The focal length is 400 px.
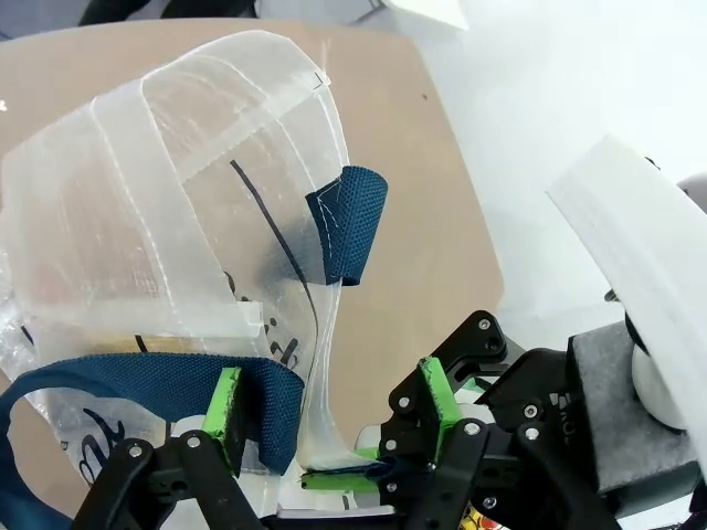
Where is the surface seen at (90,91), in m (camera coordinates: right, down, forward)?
(-0.238, -0.171, 0.263)

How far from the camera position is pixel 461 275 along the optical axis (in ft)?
2.216

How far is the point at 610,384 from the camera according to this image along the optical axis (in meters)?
0.085

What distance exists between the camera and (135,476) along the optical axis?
0.080 m

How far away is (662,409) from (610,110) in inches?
46.97

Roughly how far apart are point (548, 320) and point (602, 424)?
136.0 cm

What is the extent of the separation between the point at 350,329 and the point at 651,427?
389mm

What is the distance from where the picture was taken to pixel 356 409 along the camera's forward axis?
0.438m

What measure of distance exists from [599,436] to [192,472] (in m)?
0.099

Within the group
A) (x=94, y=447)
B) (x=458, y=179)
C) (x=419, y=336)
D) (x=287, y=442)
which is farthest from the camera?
(x=458, y=179)

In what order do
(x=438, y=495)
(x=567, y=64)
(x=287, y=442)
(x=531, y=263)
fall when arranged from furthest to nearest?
(x=531, y=263) > (x=567, y=64) > (x=287, y=442) > (x=438, y=495)

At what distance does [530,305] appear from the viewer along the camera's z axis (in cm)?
135.0

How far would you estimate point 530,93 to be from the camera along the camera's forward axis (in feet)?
3.440

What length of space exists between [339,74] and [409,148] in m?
0.169

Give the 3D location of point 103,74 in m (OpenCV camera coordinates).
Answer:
(-0.234, -0.192, 0.271)

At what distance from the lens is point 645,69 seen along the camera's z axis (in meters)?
0.785

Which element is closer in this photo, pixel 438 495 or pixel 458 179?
pixel 438 495

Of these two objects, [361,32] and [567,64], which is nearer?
[361,32]

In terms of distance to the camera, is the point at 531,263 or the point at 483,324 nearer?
the point at 483,324

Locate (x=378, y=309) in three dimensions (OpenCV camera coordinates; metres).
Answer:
(0.021, 0.029, 0.494)

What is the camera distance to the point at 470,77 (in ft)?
3.735

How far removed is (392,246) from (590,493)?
1.562 ft

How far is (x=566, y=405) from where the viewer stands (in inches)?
4.49
